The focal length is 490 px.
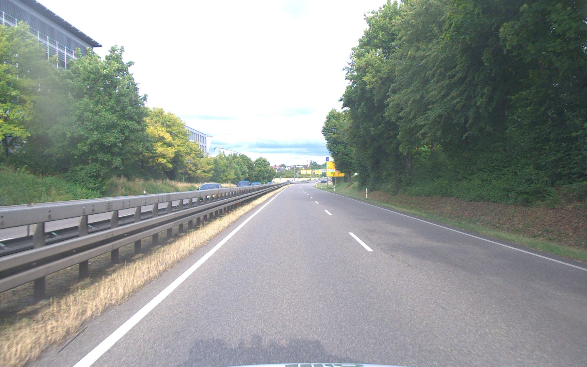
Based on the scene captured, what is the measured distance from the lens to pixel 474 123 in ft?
95.9

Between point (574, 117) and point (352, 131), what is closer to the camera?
point (574, 117)

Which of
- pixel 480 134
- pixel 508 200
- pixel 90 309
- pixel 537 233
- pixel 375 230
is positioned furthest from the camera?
pixel 480 134

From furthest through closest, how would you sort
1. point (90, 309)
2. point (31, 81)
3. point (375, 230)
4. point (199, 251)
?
point (31, 81) → point (375, 230) → point (199, 251) → point (90, 309)

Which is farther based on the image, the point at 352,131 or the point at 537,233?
the point at 352,131

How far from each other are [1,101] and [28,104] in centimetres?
707

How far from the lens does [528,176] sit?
2241 centimetres

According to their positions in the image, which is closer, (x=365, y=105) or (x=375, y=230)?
(x=375, y=230)

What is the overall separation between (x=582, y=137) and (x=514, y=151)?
20.5 feet

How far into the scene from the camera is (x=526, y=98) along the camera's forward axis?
20989 millimetres

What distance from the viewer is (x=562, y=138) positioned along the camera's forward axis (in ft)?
66.9

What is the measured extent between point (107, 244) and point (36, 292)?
109 cm

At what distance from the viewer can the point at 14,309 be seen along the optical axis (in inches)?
225

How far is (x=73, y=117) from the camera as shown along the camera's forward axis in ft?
126

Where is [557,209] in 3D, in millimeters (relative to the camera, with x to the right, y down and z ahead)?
(9755, 1052, 18549)

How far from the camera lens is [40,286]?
619cm

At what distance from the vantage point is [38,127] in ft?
128

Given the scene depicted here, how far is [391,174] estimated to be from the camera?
50.6 m

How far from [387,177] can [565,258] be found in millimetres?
47621

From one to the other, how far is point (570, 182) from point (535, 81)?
4.17m

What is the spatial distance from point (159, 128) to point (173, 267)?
71.7m

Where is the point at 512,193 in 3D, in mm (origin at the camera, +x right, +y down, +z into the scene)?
(9853, 552, 22695)

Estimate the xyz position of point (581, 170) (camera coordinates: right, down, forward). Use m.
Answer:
(10.66, -0.37, 18.57)
